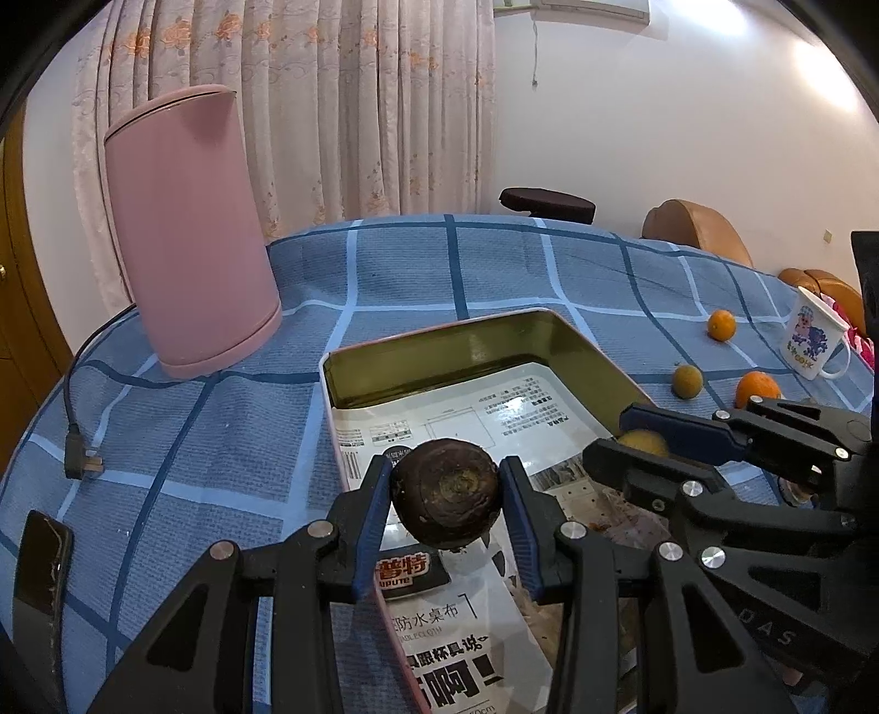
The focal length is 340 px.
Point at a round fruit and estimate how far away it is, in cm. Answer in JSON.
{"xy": [446, 492], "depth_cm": 10.5}
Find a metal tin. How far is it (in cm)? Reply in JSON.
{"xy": [583, 339], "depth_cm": 18.7}
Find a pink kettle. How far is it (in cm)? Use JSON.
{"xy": [190, 230], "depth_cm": 17.3}
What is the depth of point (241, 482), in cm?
15.7
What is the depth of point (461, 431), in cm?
19.3
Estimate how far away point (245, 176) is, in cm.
20.4
